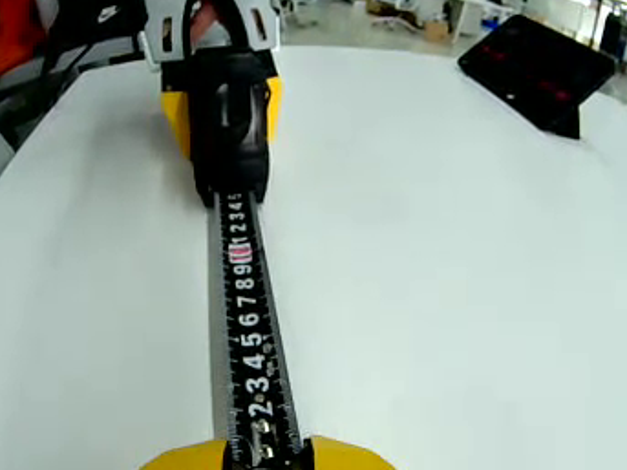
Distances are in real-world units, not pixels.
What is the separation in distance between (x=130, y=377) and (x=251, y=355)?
53mm

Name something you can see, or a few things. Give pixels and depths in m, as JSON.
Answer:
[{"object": "blade", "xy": [247, 331], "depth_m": 0.148}]

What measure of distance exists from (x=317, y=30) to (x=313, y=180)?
12.174ft

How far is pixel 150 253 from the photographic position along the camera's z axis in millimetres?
196

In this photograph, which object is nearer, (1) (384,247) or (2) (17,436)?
(2) (17,436)

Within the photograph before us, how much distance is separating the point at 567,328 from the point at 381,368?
11.2 cm

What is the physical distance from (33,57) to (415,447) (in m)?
1.308

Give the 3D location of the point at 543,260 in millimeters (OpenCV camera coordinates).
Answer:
(145, 15, 212)

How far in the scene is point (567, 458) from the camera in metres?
0.120

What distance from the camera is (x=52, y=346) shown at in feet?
0.464

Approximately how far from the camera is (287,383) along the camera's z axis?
0.130 metres

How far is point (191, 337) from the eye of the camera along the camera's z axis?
157mm

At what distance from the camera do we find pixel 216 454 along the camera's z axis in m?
0.087

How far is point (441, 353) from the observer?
0.159 metres

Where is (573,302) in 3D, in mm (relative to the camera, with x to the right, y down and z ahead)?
(152, 37, 187)

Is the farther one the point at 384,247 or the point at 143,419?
the point at 384,247

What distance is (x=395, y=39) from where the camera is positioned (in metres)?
3.464

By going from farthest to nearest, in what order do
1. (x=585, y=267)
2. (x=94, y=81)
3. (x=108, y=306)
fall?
(x=94, y=81) > (x=585, y=267) > (x=108, y=306)
